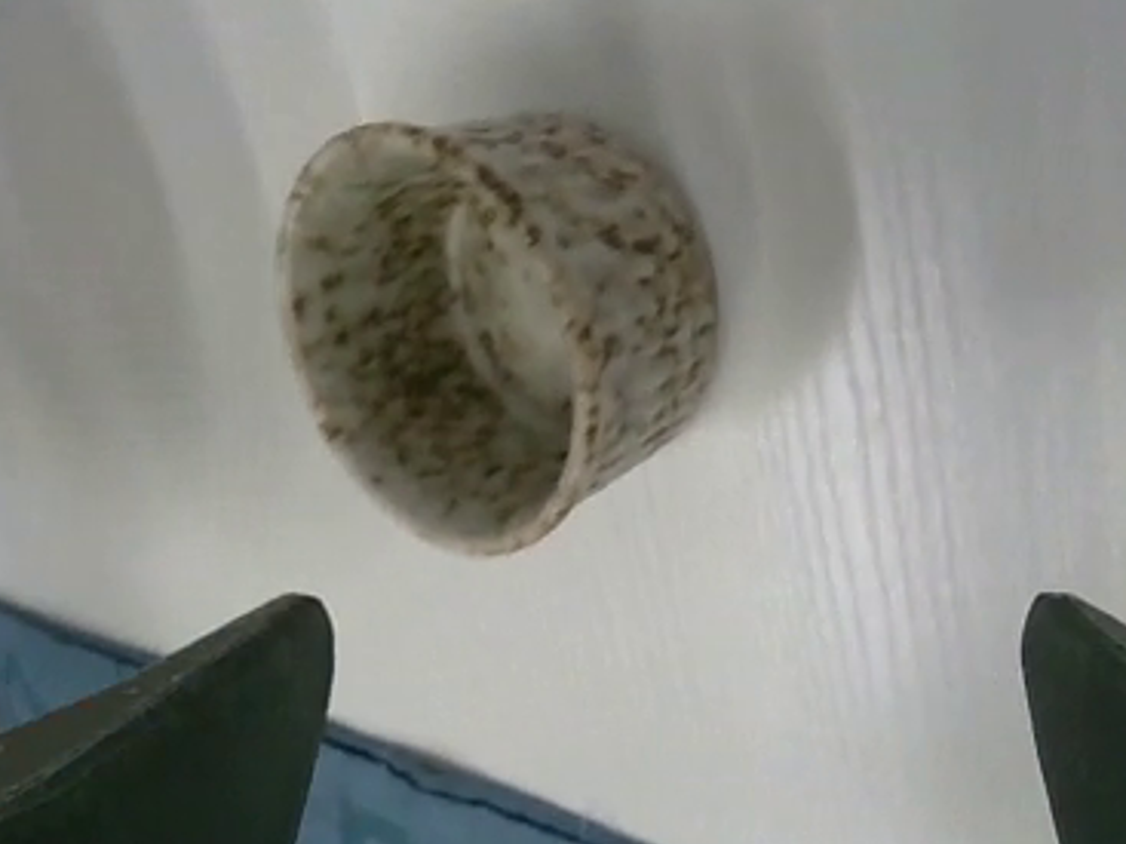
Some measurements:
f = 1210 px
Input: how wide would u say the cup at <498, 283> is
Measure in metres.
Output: Roughly 0.077 m.
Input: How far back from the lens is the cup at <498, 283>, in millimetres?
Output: Somewhere near 226 mm.
